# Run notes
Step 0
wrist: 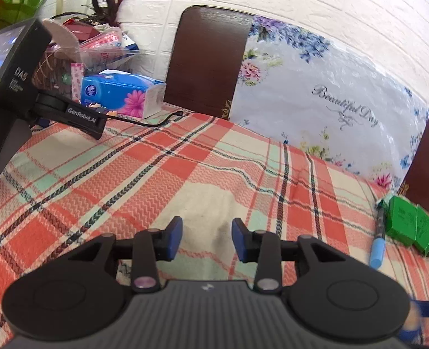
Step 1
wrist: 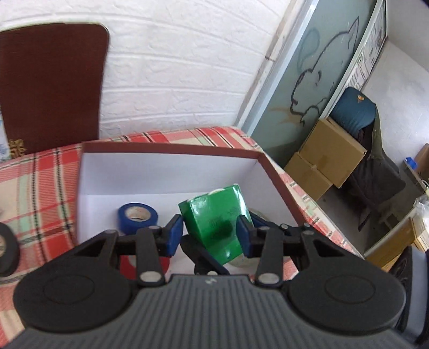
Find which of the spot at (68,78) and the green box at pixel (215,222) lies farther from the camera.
The spot at (68,78), I'd say.
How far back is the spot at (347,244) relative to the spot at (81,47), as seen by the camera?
15.7 centimetres behind.
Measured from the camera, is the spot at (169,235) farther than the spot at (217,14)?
no
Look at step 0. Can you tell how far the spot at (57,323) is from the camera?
Around 3.3 centimetres.
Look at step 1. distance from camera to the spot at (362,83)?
143.0 centimetres.
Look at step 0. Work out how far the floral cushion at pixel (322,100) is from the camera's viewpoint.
I'd estimate 36.3 centimetres.
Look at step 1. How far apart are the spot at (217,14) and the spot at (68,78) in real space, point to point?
Roughly 34.5 centimetres in a straight line.
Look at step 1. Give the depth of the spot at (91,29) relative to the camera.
22.0 centimetres.
